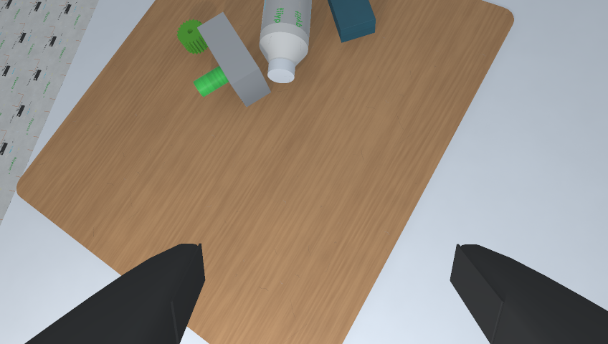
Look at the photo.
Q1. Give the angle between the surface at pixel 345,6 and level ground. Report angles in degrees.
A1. 0

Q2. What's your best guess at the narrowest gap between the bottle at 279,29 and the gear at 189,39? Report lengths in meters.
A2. 0.08

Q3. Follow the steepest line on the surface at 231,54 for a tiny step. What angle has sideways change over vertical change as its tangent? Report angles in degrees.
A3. 90

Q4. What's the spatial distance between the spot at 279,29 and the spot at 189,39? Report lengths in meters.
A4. 0.13

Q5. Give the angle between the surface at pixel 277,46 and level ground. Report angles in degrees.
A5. 33

